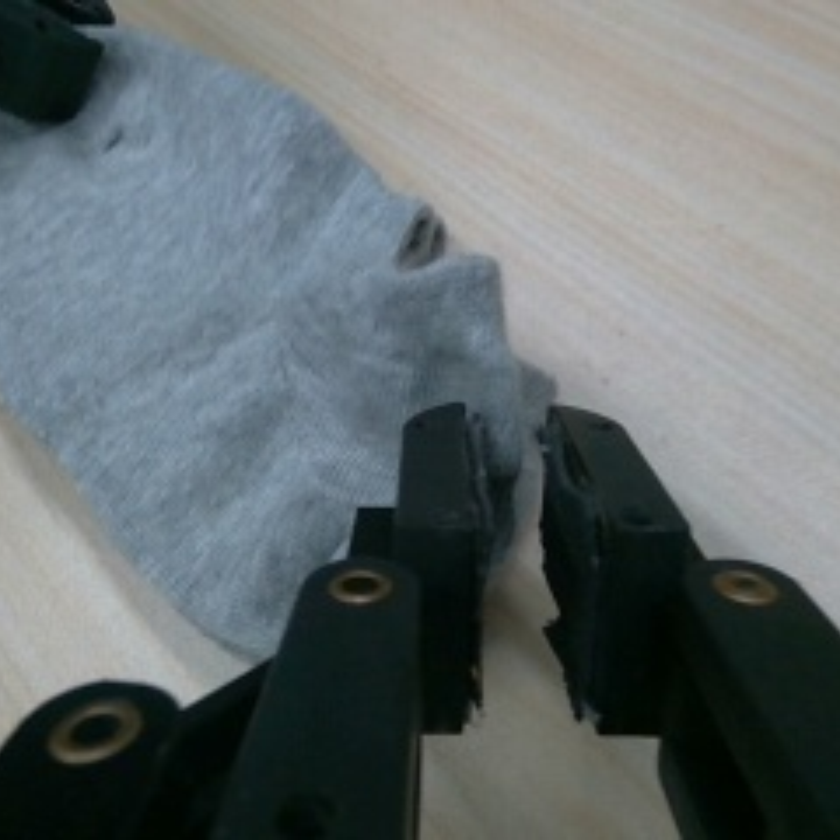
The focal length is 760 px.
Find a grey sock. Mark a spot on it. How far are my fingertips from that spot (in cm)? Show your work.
Where the fingertips would meet: at (499, 463), depth ≈ 11.2 cm
Grey sock: at (215, 309), depth ≈ 14.1 cm
Ahead = object depth − fingertip depth = 14.1 − 11.2 = 2.9 cm
Right of the fingertips ≈ -5.1 cm
Down from the fingertips ≈ -2.7 cm
Total distance = √(ahead² + right² + down²) = √(2.9² + (-5.1)² + (-2.7)²) = 6.5 cm
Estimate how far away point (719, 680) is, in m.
0.061
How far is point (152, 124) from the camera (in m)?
0.163
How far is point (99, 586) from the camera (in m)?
0.137
